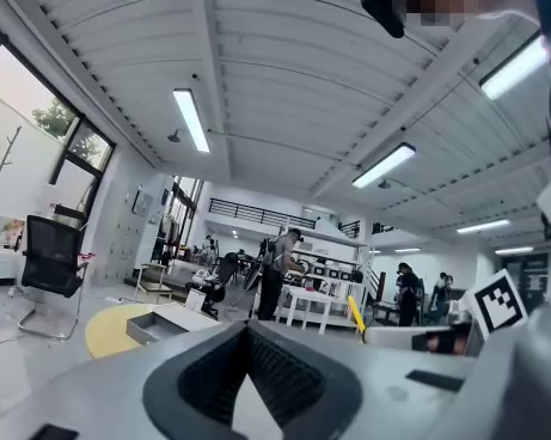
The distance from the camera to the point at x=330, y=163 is 3.1 m.
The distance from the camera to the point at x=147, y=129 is 2.6 m.
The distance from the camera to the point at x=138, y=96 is 1.8 m.
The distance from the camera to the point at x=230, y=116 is 2.3 m.
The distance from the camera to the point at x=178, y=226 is 4.3 m.
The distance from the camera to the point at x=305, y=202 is 4.2 m.
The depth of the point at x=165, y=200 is 4.3 m.
